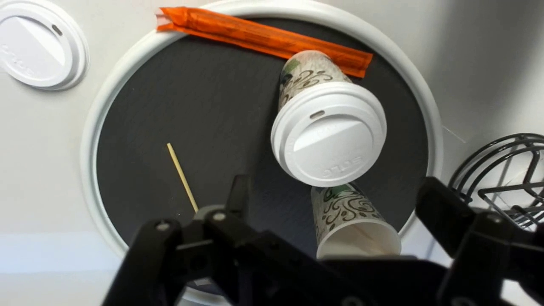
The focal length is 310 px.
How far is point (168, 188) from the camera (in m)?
0.396
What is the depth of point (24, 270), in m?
0.462
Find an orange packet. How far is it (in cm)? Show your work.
Location: (259, 38)
Edges: (157, 15), (369, 63)
Apparent size = √((369 − 157)² + (63 − 15)²) = 217 px
True size ≈ 21.9 cm
Distance = focal length × true size / apparent size = 310 × 21.9 / 217 = 31.3 cm
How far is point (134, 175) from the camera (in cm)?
38.3
